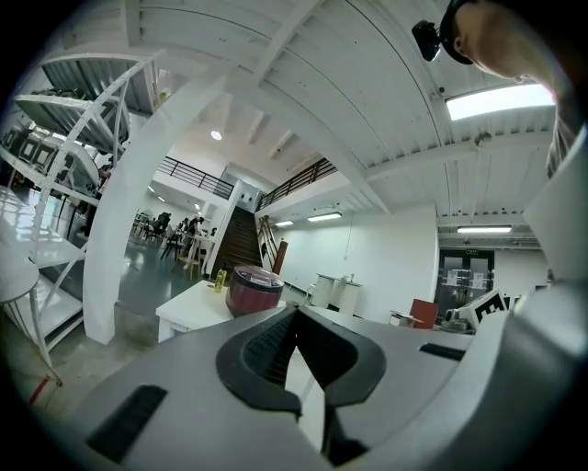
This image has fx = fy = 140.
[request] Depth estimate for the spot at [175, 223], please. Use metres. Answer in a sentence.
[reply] The z-distance from the camera to the spot at [175, 223] is 5.79 metres.
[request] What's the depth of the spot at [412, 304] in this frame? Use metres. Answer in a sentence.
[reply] From the viewpoint of this photo, the spot at [412, 304] is 1.81 metres away.
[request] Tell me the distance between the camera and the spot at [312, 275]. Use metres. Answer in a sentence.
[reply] The range from the camera to the spot at [312, 275] is 4.08 metres.
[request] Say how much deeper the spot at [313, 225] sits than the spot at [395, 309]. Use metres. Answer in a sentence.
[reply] Behind the spot at [395, 309], at a greater camera distance, sits the spot at [313, 225], by 2.77 metres.
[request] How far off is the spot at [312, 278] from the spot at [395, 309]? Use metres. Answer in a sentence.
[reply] The 3D distance between the spot at [395, 309] and the spot at [312, 278] comes to 2.38 metres.
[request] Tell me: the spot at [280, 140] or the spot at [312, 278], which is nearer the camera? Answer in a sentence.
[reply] Checking the spot at [280, 140] against the spot at [312, 278], the one with less depth is the spot at [312, 278].
